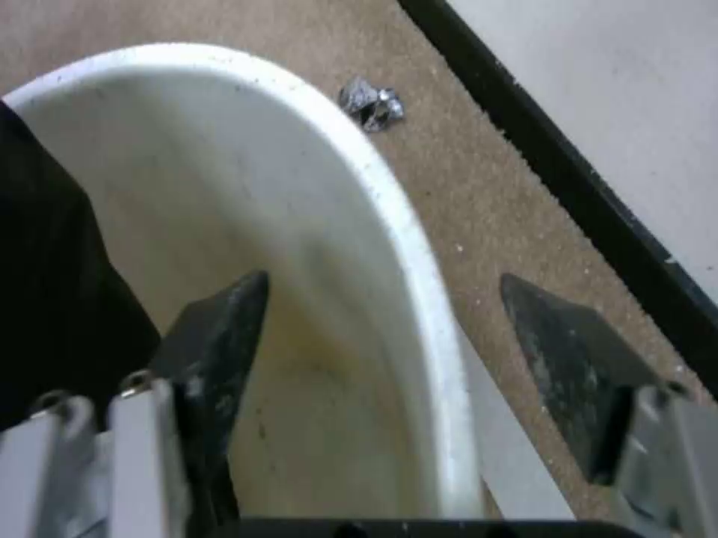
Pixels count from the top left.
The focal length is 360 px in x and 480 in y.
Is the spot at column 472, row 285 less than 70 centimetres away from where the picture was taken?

Yes

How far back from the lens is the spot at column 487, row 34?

It's roughly 41.1 centimetres from the lens.

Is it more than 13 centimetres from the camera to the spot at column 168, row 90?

Yes

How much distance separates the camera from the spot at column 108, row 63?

Roughly 16.7 centimetres from the viewpoint.

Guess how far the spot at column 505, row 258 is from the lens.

Its depth is about 39.2 centimetres.

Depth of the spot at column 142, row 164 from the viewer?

Close to 19.5 centimetres.

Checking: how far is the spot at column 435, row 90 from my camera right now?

Somewhere near 46.5 centimetres.

